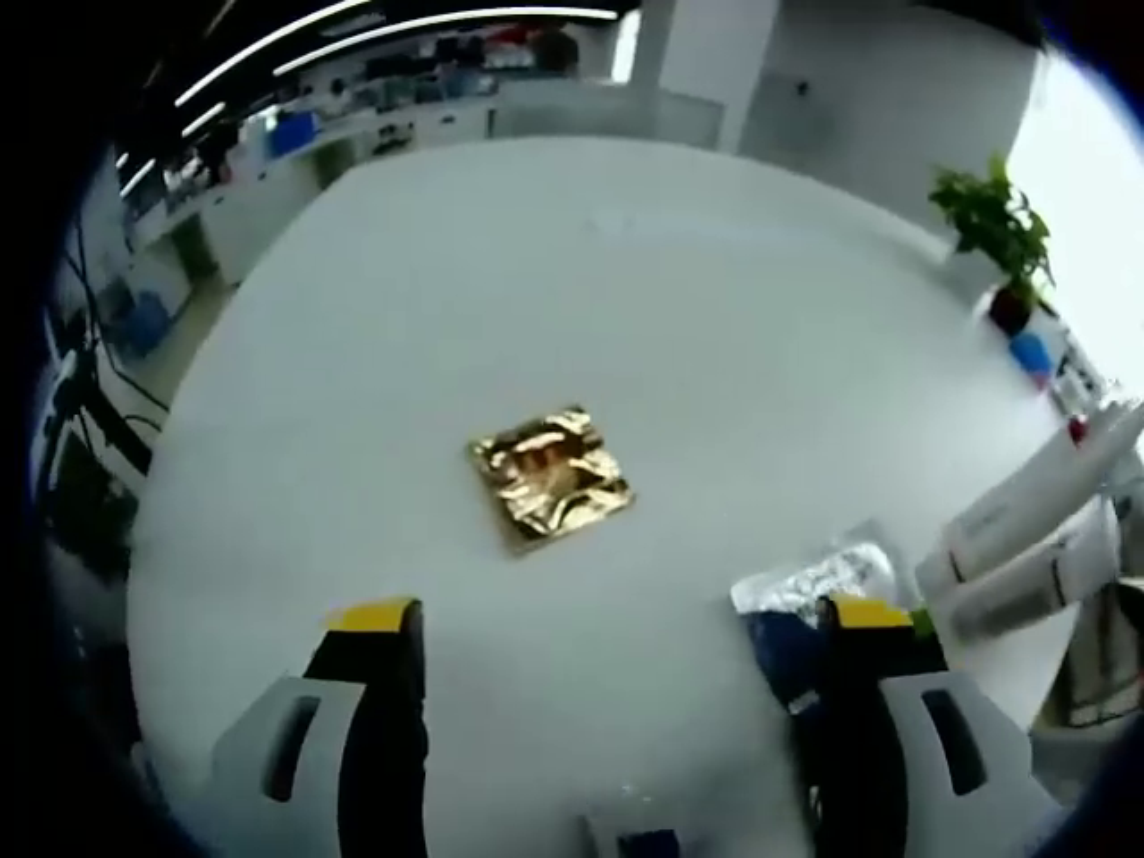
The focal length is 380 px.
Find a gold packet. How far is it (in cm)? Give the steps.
Position in the image: (555, 481)
Edges: (496, 500), (605, 449)
Size in pixels = √((605 - 496)² + (500 - 449)²) = 120 px
Physical size ≈ 5.8 cm
Distance = focal length · physical size / size in pixels = 380 · 5.8 / 120 = 18.4 cm
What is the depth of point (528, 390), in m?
0.206
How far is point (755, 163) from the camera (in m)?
0.731
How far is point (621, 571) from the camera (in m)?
0.155
